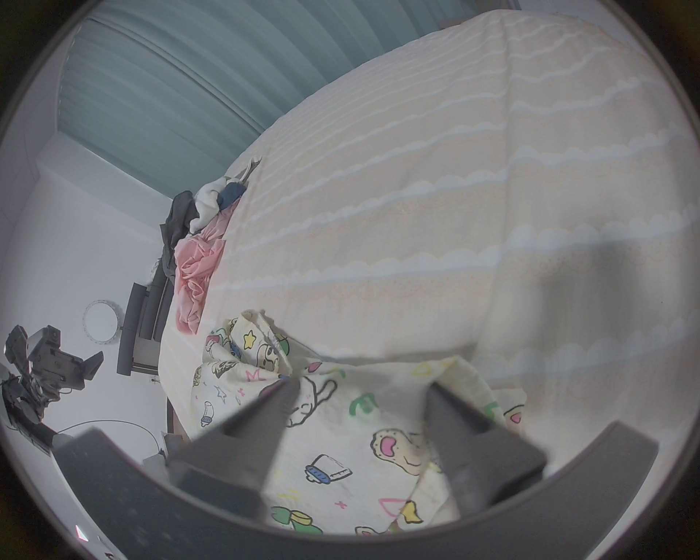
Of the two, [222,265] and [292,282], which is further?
[222,265]

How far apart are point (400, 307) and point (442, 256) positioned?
5.0 cm

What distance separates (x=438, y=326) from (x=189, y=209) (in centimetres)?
68.1

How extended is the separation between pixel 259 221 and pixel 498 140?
1.294ft

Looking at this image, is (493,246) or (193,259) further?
(193,259)

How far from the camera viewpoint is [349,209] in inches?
8.17

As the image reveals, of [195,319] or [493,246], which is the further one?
[195,319]

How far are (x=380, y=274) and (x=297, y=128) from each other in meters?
0.64

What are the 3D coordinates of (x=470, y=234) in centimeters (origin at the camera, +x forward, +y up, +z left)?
(12.5, 3.4, -9.0)

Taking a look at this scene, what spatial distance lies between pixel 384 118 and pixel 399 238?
0.24 metres

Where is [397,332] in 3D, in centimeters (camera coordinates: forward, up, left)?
(13.3, -3.8, -3.5)

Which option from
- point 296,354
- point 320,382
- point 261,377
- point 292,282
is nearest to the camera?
point 320,382

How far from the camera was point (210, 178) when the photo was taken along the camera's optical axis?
1473mm

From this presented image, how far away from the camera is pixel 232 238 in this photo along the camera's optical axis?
0.41 meters

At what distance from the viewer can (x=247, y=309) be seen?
0.840 feet

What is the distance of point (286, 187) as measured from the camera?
335mm

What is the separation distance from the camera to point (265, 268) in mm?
265

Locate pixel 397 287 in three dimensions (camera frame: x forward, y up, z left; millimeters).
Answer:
(145, -6, -37)

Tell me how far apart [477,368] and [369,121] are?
369 mm

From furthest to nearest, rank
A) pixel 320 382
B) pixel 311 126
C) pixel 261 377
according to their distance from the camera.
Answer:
pixel 311 126 > pixel 261 377 > pixel 320 382

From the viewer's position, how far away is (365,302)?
0.16 meters

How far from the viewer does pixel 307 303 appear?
0.632ft

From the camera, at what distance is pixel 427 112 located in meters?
0.20
